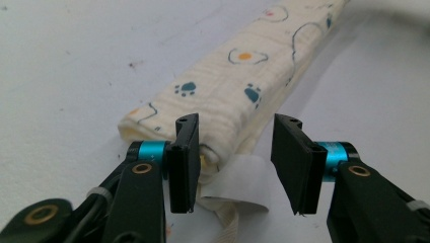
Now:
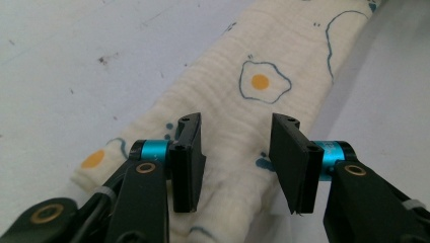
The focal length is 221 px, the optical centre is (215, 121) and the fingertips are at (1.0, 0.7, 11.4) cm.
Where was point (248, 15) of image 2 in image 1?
[236, 36]
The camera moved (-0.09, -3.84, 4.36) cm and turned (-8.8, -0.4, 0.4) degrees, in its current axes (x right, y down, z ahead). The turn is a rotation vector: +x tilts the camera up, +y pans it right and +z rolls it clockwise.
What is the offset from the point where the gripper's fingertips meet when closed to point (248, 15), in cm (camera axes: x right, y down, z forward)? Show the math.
In image 1: (236, 36)
Lens distortion: small
Without the rotation = (236, 36) rotated by (8.8, 0.4, -0.4) degrees = (238, -6)
Shift in y = -6 - 15 = -21 px
Pixels from centre = -6 - 121 = -127 px
Depth = (focal length * move down - pixels from centre * move ahead) / shift = (221 * (-3.84) - (-127) * 4.36) / (-21) = (-848.64 - (-553.72)) / (-21) = -294.92 / (-21) = 14.0 cm
Right of the camera = (x - centre x) * depth / focal length = (248 - 215) * 14.0 / 221 = 2.1 cm
Down from the camera = (y - centre y) * depth / focal length = (15 - 121) * 14.0 / 221 = -6.7 cm
Offset = (right, down, depth) - fingertips = (2.1, -6.7, 14.0) - (1.0, 0.7, 11.4) = (1.1, -7.4, 2.6) cm
Is that point where the fingertips would close? no
